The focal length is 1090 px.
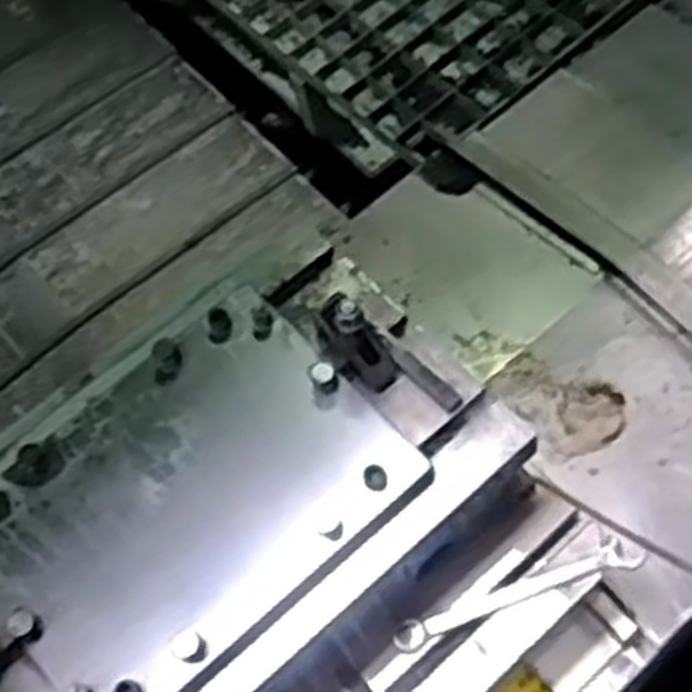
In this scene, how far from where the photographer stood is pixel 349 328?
104.5cm

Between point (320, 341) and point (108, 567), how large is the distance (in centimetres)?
30.3

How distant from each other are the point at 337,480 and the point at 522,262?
0.532 meters

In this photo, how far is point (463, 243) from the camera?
147.7 cm

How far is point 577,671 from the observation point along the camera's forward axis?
1.224 m

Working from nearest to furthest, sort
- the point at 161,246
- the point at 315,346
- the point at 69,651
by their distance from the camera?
the point at 69,651 < the point at 315,346 < the point at 161,246

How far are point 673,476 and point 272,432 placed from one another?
523 millimetres

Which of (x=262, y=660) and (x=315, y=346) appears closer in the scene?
(x=262, y=660)

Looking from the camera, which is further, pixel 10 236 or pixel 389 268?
pixel 10 236

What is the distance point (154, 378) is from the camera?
111.7 centimetres

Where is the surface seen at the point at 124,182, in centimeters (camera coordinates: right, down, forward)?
(-37.4, -27.7, 191.7)

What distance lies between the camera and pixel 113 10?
6.770 ft

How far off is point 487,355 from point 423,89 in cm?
66.5

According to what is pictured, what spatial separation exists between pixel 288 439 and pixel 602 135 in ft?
2.449

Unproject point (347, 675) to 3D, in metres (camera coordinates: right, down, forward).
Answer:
(0.001, 0.335, 1.101)

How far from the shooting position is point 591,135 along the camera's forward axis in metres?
1.549

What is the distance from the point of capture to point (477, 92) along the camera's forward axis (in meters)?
1.857

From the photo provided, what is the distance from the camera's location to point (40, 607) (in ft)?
3.335

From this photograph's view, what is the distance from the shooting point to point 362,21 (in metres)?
1.950

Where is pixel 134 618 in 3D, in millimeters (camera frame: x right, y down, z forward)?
(-192, 249, 1002)

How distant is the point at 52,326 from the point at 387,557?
0.958 m

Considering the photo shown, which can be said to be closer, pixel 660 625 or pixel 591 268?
pixel 660 625

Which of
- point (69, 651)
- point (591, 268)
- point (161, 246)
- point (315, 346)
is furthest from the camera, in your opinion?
point (161, 246)
